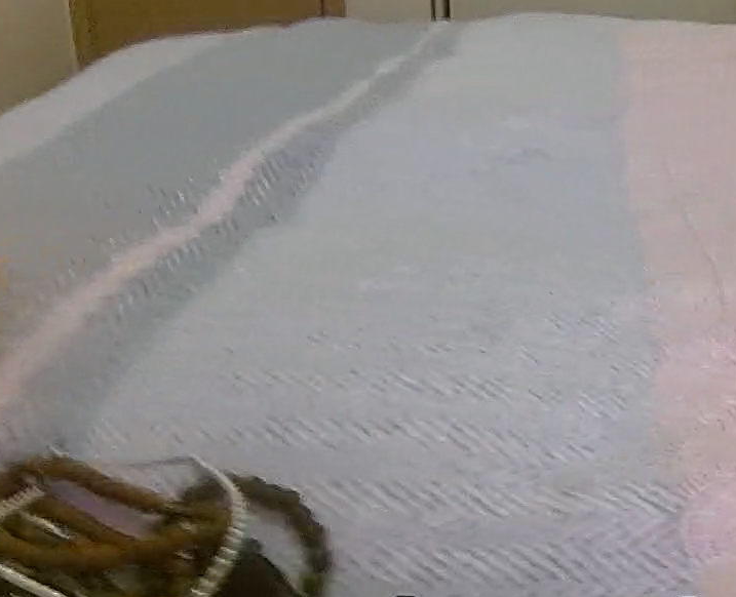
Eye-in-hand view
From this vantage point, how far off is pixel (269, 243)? about 43.3 centimetres
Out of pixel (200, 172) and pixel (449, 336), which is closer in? pixel (449, 336)
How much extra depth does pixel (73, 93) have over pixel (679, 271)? about 63.2 centimetres
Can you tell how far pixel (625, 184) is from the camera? about 48.8 centimetres
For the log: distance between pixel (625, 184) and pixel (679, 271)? about 15.0 centimetres
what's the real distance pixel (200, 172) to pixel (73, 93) about 53.5 centimetres
